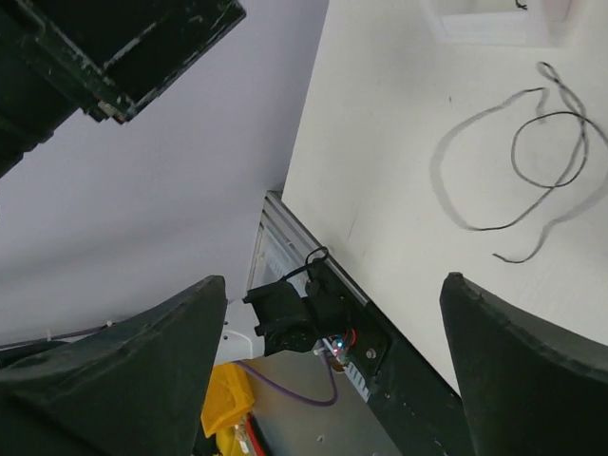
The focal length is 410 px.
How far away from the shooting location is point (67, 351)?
0.273 ft

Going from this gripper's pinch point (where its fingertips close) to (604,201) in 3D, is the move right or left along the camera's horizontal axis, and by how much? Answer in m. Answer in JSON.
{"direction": "right", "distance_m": 0.227}

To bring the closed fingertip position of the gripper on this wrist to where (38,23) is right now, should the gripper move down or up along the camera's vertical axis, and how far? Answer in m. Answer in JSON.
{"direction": "up", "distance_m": 0.108}

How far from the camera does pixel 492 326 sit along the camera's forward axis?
97mm

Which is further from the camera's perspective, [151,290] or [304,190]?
[151,290]

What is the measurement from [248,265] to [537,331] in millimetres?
853

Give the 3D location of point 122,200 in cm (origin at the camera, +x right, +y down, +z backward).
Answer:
(-30.6, -4.6, -71.1)

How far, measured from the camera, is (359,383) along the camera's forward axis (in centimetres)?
58.2

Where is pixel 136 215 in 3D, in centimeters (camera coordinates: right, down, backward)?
(-29.3, -2.3, -73.6)

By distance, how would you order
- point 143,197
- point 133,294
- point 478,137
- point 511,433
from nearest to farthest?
point 511,433 → point 478,137 → point 143,197 → point 133,294

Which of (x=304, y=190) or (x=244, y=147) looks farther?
(x=244, y=147)

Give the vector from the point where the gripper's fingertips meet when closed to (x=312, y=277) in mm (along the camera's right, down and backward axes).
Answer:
(3, 62, -511)

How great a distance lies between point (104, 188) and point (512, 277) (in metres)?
0.618

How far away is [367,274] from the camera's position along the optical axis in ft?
1.840

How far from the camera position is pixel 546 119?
1.114ft

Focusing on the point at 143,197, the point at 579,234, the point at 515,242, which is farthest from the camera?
the point at 143,197

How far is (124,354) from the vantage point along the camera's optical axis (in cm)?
8.1

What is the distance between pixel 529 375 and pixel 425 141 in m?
0.413

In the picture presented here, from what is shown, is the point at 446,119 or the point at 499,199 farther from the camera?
the point at 446,119

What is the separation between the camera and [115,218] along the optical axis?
2.374 ft

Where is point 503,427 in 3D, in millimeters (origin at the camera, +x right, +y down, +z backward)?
(47, 47, -92)

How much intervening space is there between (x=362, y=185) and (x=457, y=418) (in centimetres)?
31.0

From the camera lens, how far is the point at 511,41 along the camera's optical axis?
346mm

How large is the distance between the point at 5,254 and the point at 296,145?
1.622 feet

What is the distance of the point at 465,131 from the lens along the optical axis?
41.2 cm

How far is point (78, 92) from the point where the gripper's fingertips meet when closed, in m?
0.153

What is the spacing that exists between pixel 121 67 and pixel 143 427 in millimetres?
178
